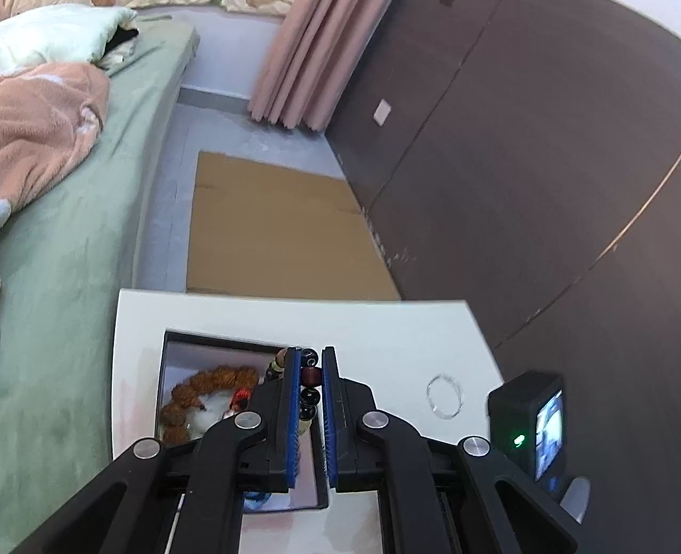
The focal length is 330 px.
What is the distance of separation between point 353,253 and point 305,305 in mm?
856

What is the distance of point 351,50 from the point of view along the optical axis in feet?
4.266

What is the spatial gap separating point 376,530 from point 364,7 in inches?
67.79

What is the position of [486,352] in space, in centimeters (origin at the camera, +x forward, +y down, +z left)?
(42.0, 10.5, -20.8)

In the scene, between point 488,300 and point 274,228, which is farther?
point 274,228

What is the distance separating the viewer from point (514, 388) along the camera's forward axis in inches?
6.33

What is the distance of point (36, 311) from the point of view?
188mm

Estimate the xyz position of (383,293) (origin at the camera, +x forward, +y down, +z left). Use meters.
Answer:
(1.115, 0.056, -0.148)

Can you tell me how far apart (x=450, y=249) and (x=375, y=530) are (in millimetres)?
854

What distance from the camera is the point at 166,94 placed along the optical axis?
588 millimetres

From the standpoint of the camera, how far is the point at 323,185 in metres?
1.394

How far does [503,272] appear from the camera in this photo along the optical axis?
0.786 m

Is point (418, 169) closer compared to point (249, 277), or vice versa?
point (249, 277)

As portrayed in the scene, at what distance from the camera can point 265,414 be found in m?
0.082

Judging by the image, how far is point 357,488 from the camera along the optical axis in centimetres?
6.6

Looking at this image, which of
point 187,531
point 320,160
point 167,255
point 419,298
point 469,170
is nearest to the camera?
point 187,531

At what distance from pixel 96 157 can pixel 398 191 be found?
40.34 inches

